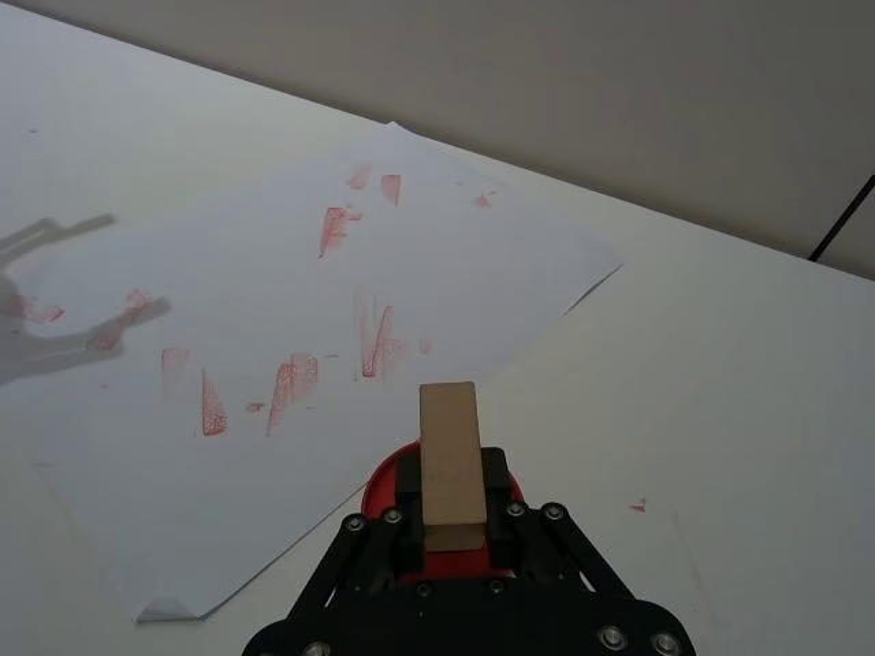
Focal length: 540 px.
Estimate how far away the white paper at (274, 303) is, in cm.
32.1
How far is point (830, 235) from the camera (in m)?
0.349
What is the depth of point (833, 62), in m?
0.293
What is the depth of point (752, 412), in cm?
27.3
